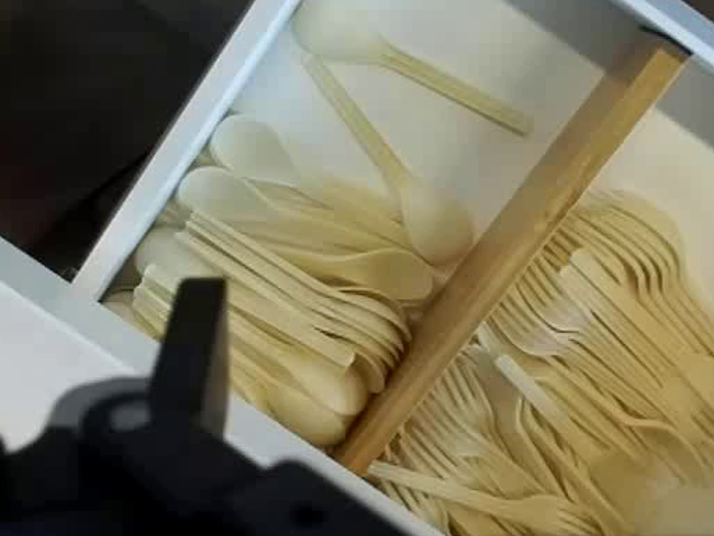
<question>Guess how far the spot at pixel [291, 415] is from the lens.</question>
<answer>Roughly 598 mm from the viewpoint.</answer>
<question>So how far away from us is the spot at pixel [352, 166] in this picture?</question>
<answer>Roughly 605 mm from the viewpoint.</answer>
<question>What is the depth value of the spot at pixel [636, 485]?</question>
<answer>I'd estimate 630 mm.</answer>
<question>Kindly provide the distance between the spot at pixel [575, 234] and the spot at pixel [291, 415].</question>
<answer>Approximately 194 mm.</answer>
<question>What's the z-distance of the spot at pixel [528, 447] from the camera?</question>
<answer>The camera is 617 mm from the spot at pixel [528, 447].</answer>
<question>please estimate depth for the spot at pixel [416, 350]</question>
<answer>599 mm, roughly.</answer>
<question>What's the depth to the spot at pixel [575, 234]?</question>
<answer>It's 592 mm away.</answer>
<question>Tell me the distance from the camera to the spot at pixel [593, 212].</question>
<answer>Close to 595 mm.</answer>
